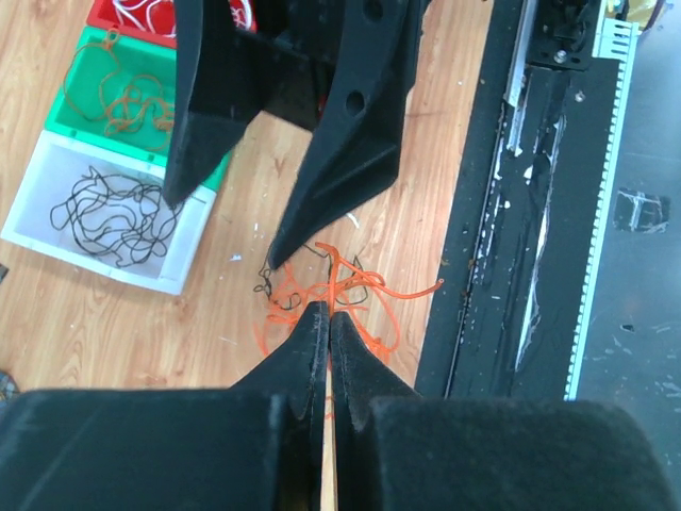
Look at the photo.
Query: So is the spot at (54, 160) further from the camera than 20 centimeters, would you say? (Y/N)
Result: Y
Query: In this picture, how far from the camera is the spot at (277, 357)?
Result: 9.9 centimeters, roughly.
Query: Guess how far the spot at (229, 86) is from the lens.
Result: It's 22.6 centimeters away.
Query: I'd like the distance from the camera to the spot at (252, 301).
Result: The spot at (252, 301) sits about 51.7 centimeters away.
